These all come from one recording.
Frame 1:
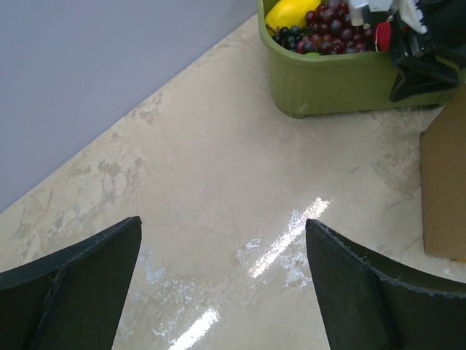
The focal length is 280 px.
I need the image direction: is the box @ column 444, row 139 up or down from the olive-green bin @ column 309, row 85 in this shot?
Down
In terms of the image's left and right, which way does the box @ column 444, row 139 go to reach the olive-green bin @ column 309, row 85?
Left
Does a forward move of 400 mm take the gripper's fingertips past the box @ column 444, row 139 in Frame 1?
Yes
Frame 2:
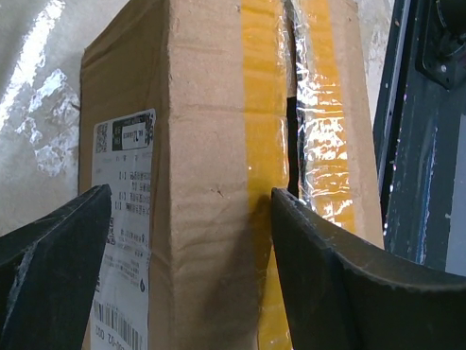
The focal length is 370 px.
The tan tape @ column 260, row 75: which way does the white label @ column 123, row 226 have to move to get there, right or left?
Right
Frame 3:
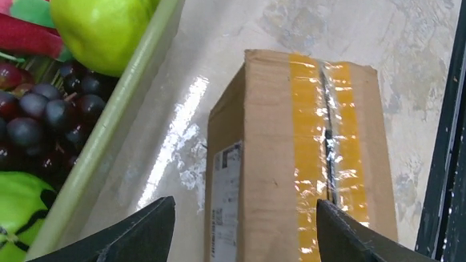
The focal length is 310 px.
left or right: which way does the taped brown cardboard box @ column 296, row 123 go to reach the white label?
Left
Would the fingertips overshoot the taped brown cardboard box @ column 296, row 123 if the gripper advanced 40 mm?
No
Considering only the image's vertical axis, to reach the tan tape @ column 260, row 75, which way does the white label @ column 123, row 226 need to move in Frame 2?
Up
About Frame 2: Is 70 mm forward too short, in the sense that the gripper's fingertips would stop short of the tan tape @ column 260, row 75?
No
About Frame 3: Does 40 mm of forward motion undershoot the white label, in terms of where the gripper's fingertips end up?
Yes
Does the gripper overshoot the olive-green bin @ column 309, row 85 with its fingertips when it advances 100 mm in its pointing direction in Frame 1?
No
